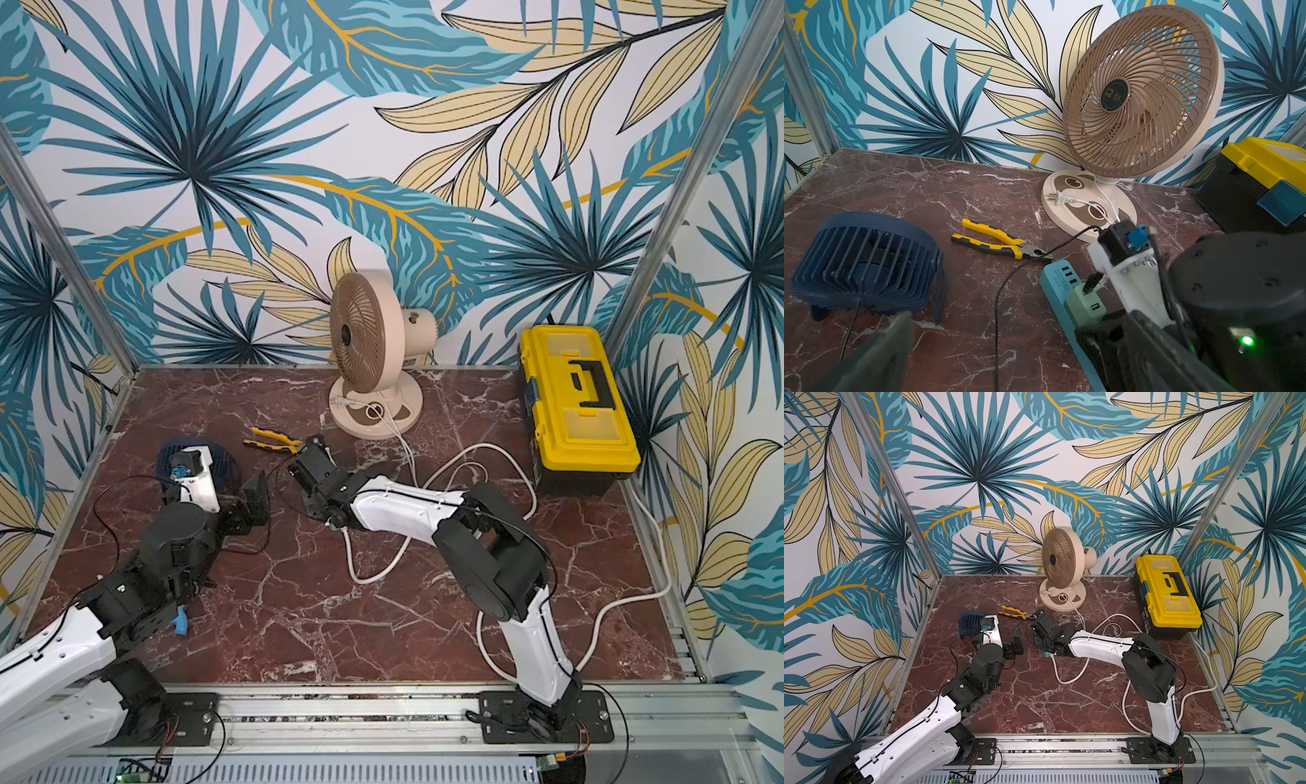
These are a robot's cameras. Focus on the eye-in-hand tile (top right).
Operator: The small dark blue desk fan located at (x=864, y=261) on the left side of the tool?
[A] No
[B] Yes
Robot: B
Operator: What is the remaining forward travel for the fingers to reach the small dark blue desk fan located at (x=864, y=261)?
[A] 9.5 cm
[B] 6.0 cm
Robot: A
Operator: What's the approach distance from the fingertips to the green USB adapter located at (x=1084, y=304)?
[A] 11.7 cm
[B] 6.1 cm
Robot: A
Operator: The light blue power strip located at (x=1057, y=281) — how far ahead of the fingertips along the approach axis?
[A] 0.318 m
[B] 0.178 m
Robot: B
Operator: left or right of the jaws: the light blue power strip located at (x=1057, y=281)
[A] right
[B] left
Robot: A
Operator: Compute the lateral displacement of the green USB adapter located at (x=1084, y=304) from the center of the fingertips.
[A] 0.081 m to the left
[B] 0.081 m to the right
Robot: B
